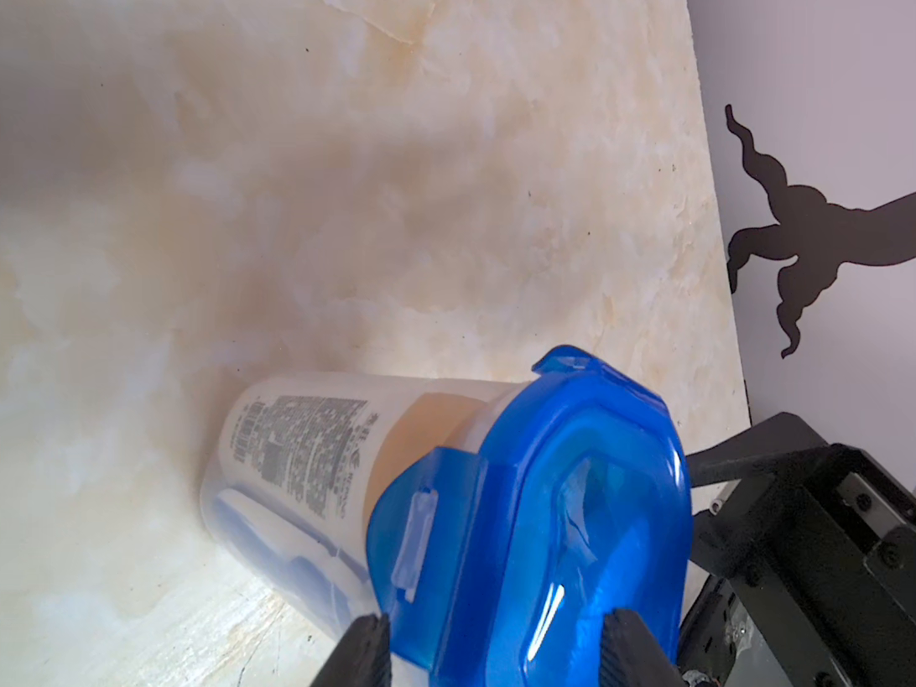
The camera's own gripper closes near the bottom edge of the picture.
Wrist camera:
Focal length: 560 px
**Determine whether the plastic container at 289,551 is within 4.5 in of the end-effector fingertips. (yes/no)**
yes

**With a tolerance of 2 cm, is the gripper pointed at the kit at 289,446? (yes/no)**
no

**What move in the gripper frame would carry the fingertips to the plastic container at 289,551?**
left 5.4 cm, down 3.0 cm, forward 4.7 cm

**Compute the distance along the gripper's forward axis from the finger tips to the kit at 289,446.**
6.6 cm

